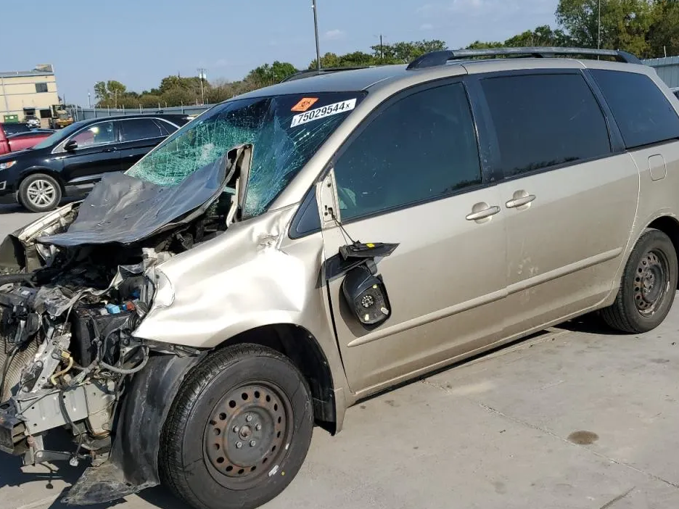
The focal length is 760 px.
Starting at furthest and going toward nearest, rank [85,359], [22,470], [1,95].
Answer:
1. [1,95]
2. [22,470]
3. [85,359]

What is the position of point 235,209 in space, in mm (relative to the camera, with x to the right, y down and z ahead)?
(-482, -209, 3499)

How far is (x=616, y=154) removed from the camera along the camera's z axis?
16.1 feet

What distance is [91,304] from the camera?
332cm

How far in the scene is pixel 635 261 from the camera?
5068 millimetres

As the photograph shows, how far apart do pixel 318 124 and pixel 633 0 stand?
6426 centimetres

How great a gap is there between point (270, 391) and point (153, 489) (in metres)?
0.86

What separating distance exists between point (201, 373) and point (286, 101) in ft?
5.79

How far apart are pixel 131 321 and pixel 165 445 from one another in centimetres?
53

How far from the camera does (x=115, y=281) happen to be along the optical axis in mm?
3343

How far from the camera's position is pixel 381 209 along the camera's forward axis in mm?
3762

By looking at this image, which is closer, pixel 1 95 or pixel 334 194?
pixel 334 194

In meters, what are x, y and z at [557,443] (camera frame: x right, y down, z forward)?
(1.12, 0.97, 3.90)

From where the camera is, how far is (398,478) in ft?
11.9

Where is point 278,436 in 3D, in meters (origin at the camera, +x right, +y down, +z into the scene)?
(-0.28, 0.83, 3.43)

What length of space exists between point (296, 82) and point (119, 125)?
10.7m

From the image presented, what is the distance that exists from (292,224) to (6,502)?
196 centimetres

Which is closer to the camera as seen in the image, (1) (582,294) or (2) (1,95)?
(1) (582,294)

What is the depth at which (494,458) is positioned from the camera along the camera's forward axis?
3773 mm

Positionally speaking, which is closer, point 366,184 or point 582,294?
point 366,184

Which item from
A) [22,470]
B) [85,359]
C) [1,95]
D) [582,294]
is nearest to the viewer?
[85,359]

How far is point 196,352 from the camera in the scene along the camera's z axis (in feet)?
10.3

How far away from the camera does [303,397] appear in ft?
11.4
